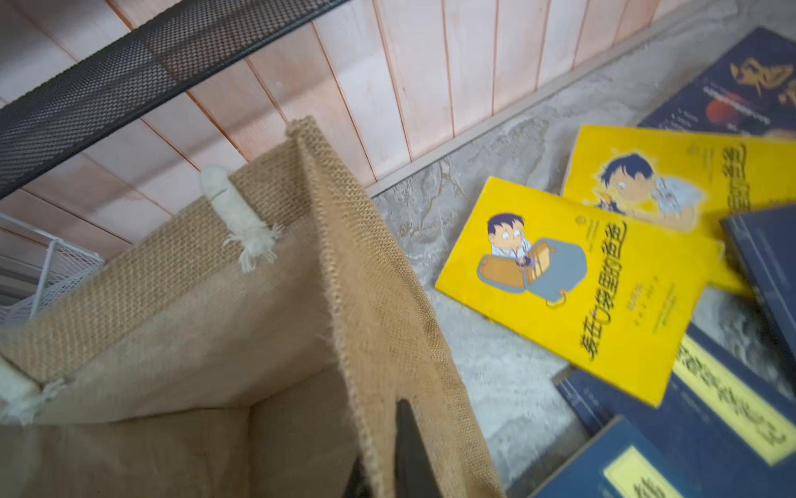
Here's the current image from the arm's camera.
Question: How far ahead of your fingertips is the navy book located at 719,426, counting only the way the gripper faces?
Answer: Around 76 mm forward.

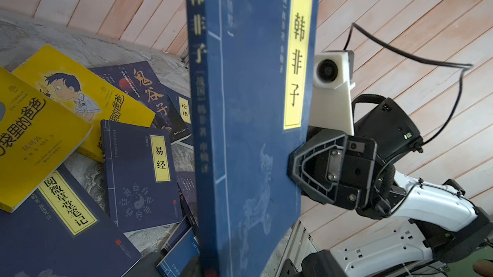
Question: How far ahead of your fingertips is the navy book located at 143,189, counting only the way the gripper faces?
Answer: Around 259 mm forward.

